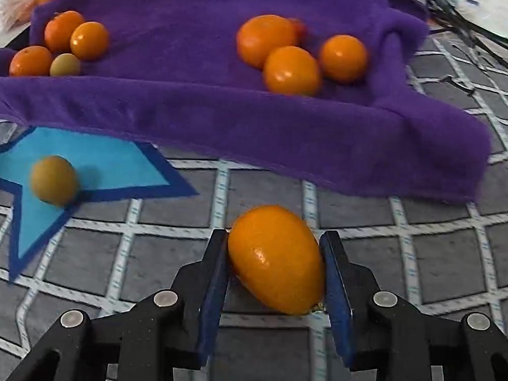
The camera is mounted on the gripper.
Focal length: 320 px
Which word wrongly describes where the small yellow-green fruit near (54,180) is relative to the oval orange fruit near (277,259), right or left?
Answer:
right
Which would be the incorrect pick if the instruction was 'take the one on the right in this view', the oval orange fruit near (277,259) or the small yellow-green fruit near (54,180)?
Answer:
the small yellow-green fruit
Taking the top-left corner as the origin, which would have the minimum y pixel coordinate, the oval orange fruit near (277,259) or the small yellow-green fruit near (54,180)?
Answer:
the small yellow-green fruit
